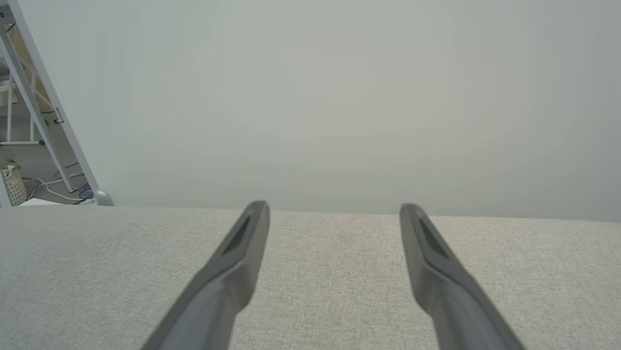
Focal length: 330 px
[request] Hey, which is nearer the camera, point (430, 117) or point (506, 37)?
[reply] point (506, 37)
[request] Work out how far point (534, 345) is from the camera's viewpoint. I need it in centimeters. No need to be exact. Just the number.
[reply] 23
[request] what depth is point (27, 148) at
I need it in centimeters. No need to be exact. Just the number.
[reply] 201
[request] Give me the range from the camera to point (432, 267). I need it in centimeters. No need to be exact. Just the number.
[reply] 8
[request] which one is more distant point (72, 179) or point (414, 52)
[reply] point (72, 179)
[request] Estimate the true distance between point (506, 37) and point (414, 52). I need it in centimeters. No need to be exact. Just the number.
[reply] 13
